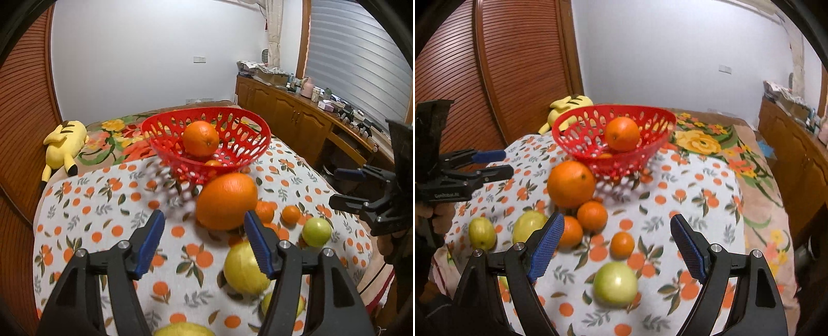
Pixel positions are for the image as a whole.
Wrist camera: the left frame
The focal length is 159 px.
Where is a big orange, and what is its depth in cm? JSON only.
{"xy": [227, 201], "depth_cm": 19.1}
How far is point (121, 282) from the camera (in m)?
0.048
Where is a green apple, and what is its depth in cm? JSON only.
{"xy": [316, 232], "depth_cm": 18.6}
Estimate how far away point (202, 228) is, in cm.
23.5
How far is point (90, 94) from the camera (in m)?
1.408
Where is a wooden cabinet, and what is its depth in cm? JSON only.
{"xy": [296, 119], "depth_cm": 131.6}
